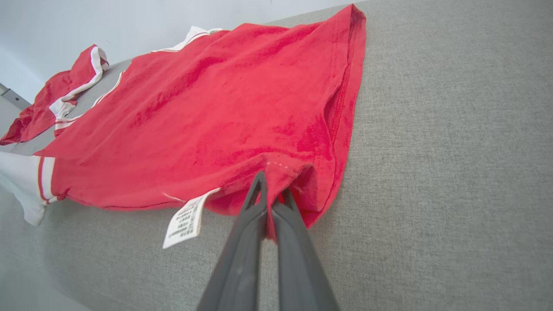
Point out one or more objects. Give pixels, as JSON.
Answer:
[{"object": "white care label", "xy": [186, 220]}]

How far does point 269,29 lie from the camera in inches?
11.32

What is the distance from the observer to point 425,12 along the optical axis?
0.806 feet

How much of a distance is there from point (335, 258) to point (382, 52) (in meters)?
0.210

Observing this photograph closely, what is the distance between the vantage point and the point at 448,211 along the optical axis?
126mm

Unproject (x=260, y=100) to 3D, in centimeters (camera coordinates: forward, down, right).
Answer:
(21.5, -7.2, -1.6)

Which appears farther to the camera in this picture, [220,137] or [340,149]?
[220,137]

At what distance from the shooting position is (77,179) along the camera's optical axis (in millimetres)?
232

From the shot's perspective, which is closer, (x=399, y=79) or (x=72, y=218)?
(x=399, y=79)

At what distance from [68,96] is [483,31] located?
653 millimetres

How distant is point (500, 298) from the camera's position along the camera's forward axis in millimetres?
102

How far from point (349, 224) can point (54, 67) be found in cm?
126.1

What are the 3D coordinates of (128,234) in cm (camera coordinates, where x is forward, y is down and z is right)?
(19.1, 5.9, -13.6)

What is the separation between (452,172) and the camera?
13.5cm

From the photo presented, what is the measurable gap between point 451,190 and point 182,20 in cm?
71.8

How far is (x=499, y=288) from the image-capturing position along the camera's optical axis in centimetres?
10.3

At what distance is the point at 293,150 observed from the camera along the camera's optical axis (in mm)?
168

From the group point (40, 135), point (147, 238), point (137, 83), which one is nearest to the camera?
point (147, 238)
